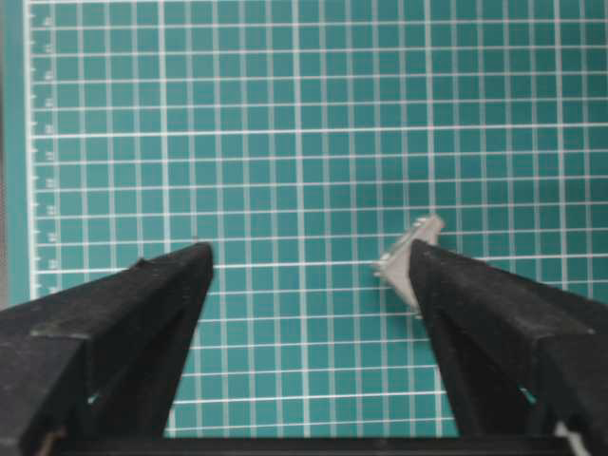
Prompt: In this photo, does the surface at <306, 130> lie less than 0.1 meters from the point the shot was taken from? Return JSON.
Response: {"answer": false}

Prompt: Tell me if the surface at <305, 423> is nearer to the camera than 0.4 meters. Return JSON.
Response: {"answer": true}

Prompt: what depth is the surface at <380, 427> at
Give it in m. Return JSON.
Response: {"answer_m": 0.227}

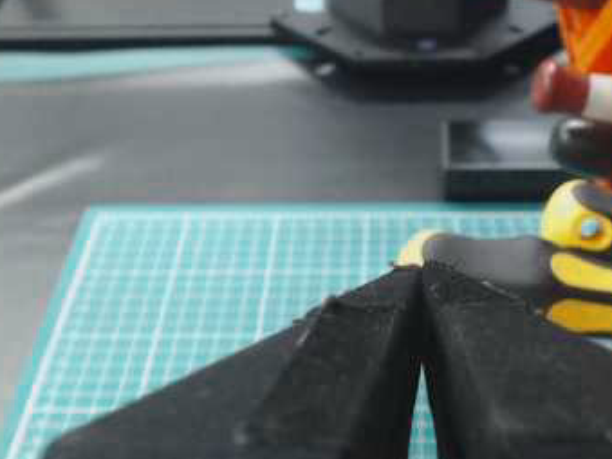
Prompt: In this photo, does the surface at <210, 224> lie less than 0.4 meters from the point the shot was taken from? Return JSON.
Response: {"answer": false}

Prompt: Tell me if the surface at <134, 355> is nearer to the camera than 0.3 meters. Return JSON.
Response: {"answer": false}

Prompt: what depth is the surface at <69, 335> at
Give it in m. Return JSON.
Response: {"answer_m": 0.547}

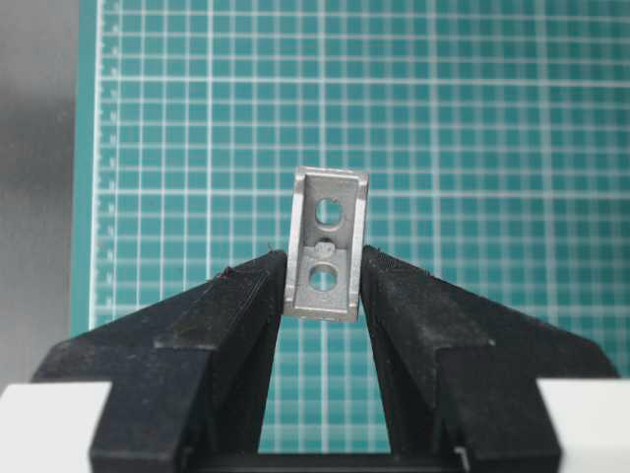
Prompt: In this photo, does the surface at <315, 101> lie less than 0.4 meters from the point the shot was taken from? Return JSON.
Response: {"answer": true}

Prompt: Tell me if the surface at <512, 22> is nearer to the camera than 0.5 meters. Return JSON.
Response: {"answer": true}

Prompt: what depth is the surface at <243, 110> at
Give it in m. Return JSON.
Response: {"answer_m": 0.275}

